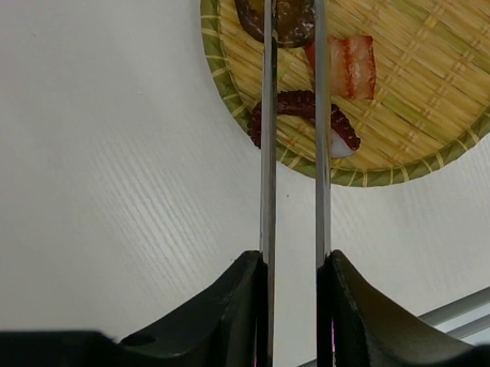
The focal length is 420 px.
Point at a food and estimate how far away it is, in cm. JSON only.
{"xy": [352, 57], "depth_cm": 22.3}
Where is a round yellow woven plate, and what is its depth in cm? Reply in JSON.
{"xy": [452, 18], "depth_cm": 22.4}
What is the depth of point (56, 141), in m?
0.26
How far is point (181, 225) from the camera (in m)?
0.27
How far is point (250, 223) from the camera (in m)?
0.27
